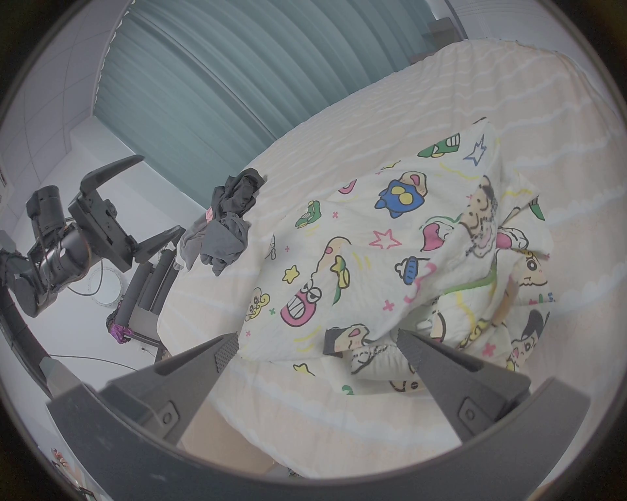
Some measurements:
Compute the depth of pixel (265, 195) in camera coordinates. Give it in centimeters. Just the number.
51.0
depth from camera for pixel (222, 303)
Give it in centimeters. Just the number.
31.7
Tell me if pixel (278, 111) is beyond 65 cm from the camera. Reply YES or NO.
YES
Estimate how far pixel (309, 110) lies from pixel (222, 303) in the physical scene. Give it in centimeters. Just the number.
154.5
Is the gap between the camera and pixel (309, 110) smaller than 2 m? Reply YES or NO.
YES
